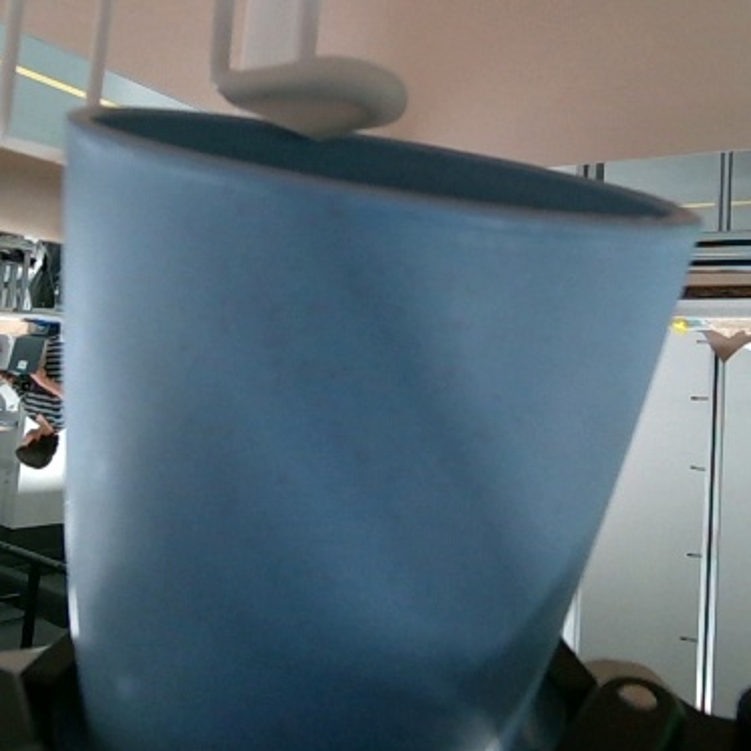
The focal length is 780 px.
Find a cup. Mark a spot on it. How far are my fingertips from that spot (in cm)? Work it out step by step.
Where the fingertips would meet: at (323, 593), depth ≈ 16.4 cm
Cup: at (349, 470), depth ≈ 7.4 cm
Ahead = object depth − fingertip depth = 7.4 − 16.4 = -9.0 cm
Right of the fingertips ≈ 0.8 cm
Down from the fingertips ≈ -4.6 cm
Distance = √(ahead² + right² + down²) = √((-9.0)² + 0.8² + (-4.6)²) = 10.1 cm
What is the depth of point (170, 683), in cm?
8.8
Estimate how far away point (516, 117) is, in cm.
56.0
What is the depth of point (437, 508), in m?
0.078
